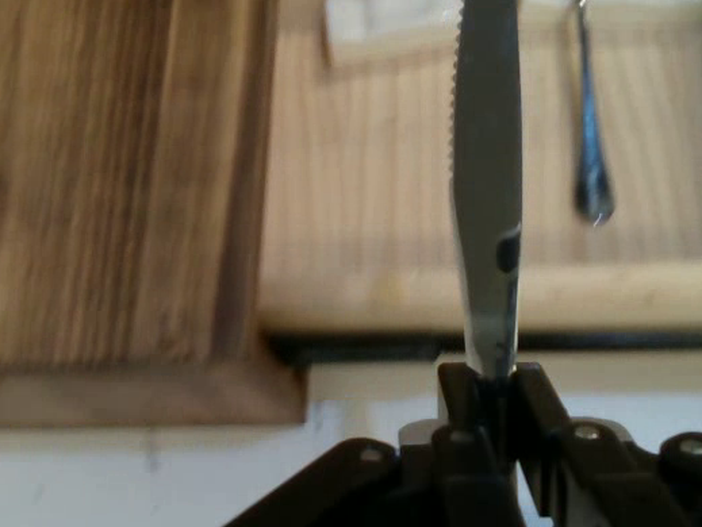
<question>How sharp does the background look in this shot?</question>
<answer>Rather blurry and soft</answer>
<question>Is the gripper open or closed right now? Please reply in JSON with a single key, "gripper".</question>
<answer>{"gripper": "closed"}</answer>
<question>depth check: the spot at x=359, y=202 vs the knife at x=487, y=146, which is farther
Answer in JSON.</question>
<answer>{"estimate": "spot at x=359, y=202"}</answer>
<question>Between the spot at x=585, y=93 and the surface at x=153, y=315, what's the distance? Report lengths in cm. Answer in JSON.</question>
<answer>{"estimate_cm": 27.8}</answer>
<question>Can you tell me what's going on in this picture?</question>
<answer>A black gripper holds a metal table knife with a serrated edge, its blade pointing toward the top of the view. Behind it are a darker brown wooden surface on the left and a paler wooden one on the right, where the handle of another metal utensil and part of a whitish object can be seen. A white surface shows along the bottom.</answer>
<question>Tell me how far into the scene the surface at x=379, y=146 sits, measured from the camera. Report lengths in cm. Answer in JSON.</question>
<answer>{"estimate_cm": 48.7}</answer>
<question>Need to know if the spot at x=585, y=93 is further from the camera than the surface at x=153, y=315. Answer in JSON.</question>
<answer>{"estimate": true}</answer>
